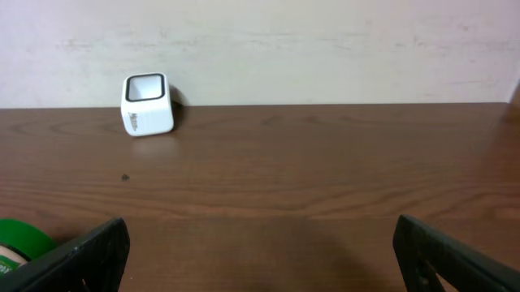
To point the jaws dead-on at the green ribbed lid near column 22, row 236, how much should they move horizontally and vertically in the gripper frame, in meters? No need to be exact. Left 0.21 metres, then down 0.10 metres
